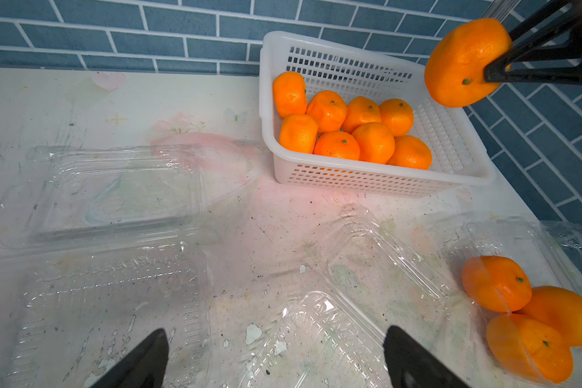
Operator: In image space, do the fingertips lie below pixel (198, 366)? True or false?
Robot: False.
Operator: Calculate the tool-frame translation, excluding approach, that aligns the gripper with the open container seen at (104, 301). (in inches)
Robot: left by 7.5 and down by 4.5
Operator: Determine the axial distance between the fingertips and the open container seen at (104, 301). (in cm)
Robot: 11.2
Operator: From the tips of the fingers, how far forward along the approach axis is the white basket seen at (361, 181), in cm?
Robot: 27.2
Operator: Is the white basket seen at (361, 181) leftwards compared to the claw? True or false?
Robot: False.
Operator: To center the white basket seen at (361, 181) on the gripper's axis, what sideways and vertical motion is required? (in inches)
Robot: right by 5.4 and down by 1.7
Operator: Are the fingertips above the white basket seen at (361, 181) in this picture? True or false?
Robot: False.
